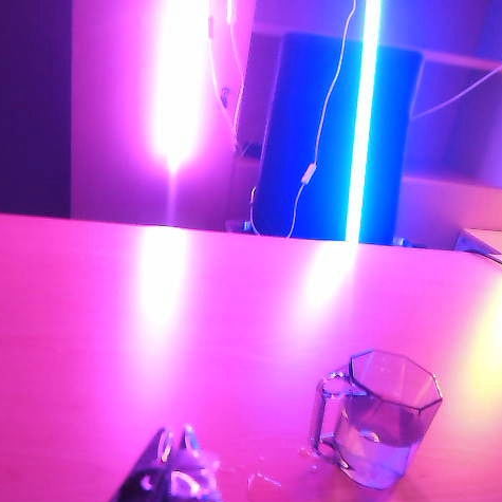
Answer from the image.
gripper aperture needed for the mug, in meters? A rough figure will do. Tell me briefly.
Maybe 0.10 m.
